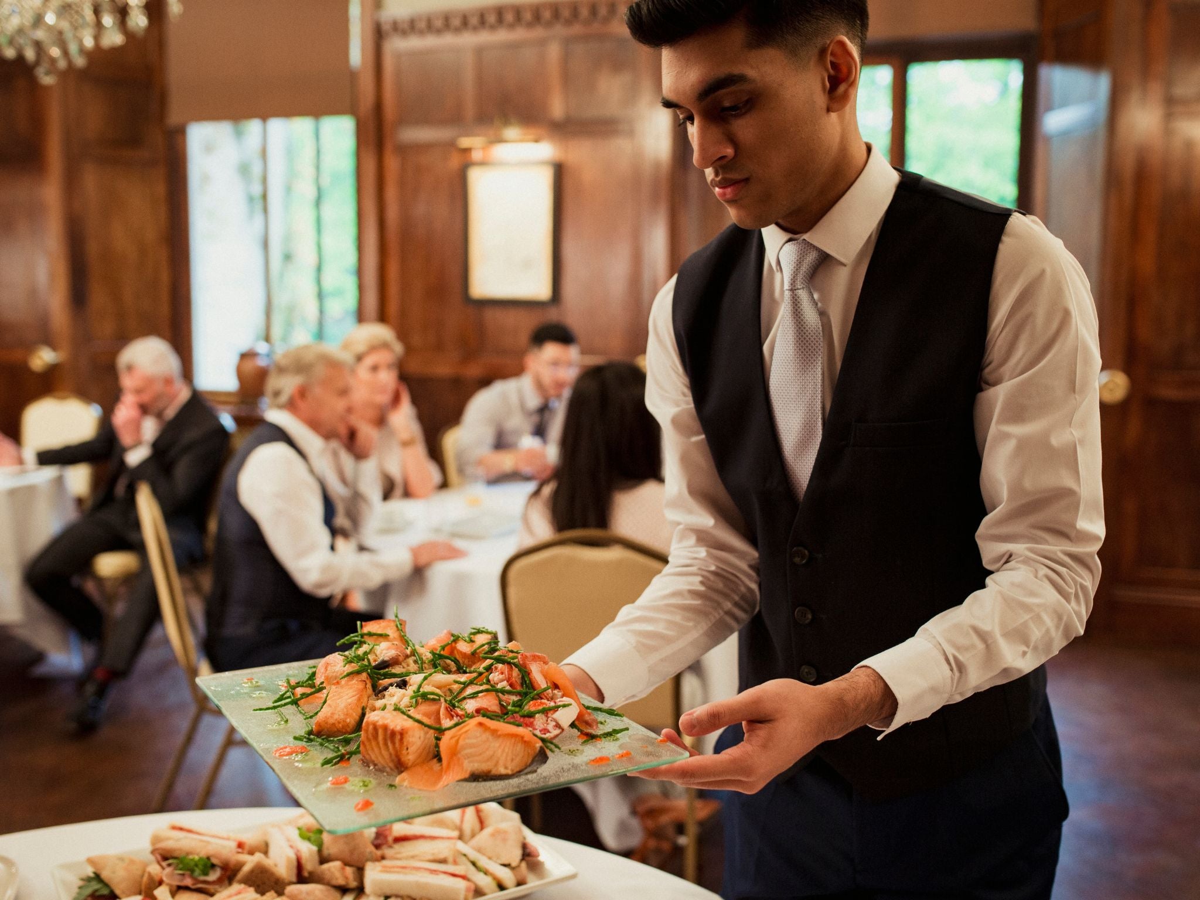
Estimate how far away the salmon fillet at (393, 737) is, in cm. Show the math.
Edge pixels: (359, 743), (435, 743)
Actual size: about 6.6 cm
Size in the image = 435 - 359 = 76 px
Focal length: about 1140 px
Distance from the camera = focal length * actual size / size in the image = 1140 * 6.6 / 76 = 99.0 cm
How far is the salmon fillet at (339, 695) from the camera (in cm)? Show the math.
Edge pixels: (338, 653), (338, 736)
Actual size: about 7.7 cm
Size in the image = 736 - 653 = 83 px
Distance from the camera = focal length * actual size / size in the image = 1140 * 7.7 / 83 = 105.8 cm
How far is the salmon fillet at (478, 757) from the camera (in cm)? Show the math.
Edge pixels: (398, 775), (541, 747)
Actual size: about 12.4 cm
Size in the image = sqrt((541 - 398)^2 + (775 - 747)^2) = 146 px
Distance from the camera = focal length * actual size / size in the image = 1140 * 12.4 / 146 = 96.8 cm
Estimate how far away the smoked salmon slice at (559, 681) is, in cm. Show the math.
Edge pixels: (519, 655), (598, 727)
Actual size: about 10.8 cm
Size in the image = sqrt((598 - 519)^2 + (727 - 655)^2) = 107 px
Distance from the camera = focal length * actual size / size in the image = 1140 * 10.8 / 107 = 115.1 cm
